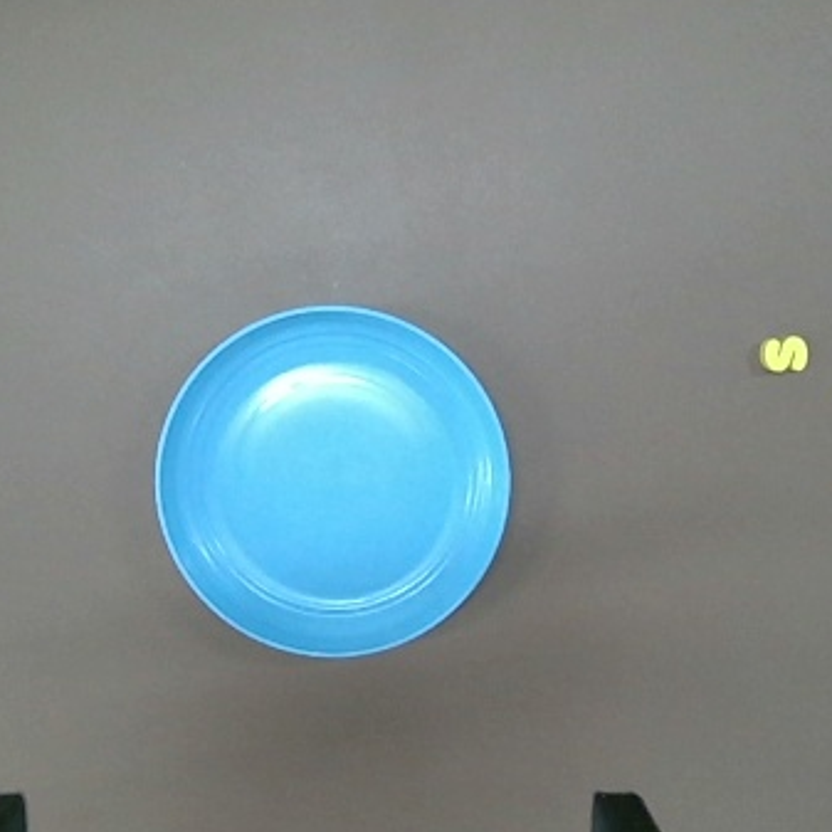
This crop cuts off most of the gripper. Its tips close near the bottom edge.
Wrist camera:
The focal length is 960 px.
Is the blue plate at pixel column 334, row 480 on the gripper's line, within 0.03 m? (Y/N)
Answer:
Y
